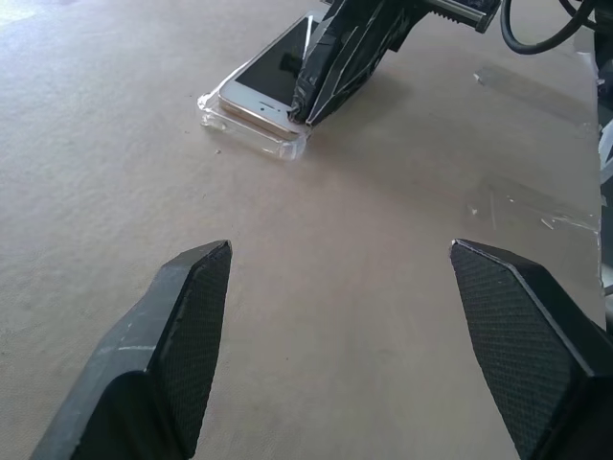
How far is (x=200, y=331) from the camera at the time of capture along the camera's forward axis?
76 millimetres

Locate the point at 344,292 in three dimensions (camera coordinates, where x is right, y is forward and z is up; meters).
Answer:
(0.015, 0.147, -0.024)

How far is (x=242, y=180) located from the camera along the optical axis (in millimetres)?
175

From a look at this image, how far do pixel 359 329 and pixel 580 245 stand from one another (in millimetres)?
131

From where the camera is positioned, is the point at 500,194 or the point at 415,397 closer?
the point at 415,397

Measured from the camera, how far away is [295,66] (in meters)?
0.22

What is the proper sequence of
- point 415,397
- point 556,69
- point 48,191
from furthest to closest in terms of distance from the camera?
point 556,69 > point 48,191 > point 415,397

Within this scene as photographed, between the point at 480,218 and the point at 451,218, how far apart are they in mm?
17

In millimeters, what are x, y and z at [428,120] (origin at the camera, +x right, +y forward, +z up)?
(76, 234, 69)

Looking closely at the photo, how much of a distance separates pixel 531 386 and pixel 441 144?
0.18 metres

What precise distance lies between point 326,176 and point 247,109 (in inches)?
2.12

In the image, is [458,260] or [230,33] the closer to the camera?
[458,260]

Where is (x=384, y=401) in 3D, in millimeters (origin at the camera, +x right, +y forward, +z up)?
(26, 124, -56)

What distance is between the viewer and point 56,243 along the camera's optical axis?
0.14m

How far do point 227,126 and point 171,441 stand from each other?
159 mm

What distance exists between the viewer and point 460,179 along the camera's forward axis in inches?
8.02

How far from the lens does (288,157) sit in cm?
18.9

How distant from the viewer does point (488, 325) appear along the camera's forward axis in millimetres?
84

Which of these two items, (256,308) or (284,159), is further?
(284,159)

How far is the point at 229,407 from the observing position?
4.49 inches

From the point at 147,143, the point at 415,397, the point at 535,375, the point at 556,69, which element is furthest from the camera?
the point at 556,69

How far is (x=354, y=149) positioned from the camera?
0.667ft

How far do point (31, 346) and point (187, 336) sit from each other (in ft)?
0.26
